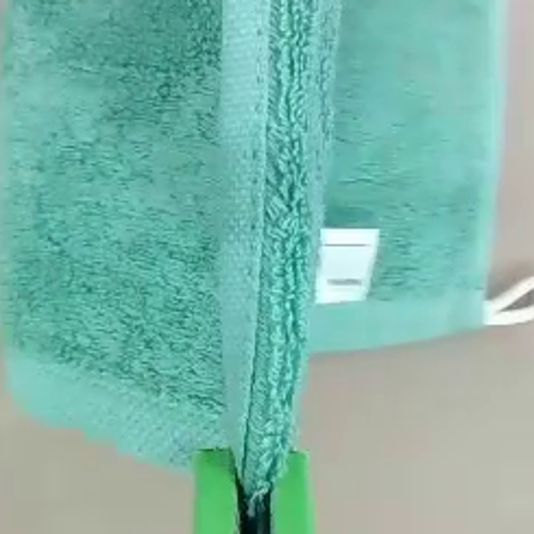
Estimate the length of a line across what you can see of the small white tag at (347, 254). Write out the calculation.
Actual span ≈ 2.6 cm
Edges: (347, 229), (347, 301)
Span in pixels = 301 - 229 = 72 px
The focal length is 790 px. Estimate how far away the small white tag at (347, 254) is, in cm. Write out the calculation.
Depth = focal length * actual span / span in pixels = 790 * 2.6 / 72 = 28.5 cm
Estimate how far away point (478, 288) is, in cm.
29.9
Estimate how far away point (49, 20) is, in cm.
21.2
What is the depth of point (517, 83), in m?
0.284
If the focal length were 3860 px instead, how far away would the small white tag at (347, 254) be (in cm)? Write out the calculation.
Depth = focal length * actual span / span in pixels = 3860 * 2.6 / 72 = 139.4 cm
